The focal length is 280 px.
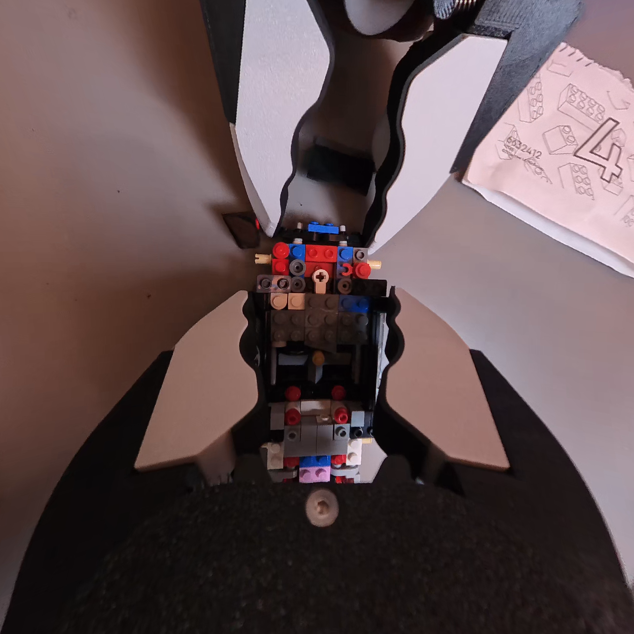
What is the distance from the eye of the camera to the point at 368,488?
5.3cm

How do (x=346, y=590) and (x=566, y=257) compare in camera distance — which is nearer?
(x=346, y=590)

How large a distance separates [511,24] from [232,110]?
0.088 m

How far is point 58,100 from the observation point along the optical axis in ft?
0.447

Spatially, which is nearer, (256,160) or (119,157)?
(256,160)

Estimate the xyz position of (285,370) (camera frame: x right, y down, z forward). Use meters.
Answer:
(-0.016, 0.028, 0.146)

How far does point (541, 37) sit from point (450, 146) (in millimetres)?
34

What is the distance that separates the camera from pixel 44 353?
146mm

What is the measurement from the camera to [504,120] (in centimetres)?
15.5

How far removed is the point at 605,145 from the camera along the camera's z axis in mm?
159

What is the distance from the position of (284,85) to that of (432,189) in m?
0.068

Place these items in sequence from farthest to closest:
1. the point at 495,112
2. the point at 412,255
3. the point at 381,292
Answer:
1. the point at 412,255
2. the point at 381,292
3. the point at 495,112

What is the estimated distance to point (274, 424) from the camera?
132mm

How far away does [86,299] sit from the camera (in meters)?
0.146

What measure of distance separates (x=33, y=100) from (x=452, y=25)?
0.609 feet

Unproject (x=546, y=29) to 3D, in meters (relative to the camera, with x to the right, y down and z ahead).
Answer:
(0.066, -0.082, 0.077)

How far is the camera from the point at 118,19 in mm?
135

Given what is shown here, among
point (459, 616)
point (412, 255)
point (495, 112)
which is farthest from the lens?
point (412, 255)

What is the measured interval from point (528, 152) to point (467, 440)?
0.180m

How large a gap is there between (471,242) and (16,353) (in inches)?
9.92

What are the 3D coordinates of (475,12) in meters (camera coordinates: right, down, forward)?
(0.045, -0.087, 0.077)

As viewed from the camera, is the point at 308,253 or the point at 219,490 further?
the point at 308,253

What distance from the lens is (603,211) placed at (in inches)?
6.29
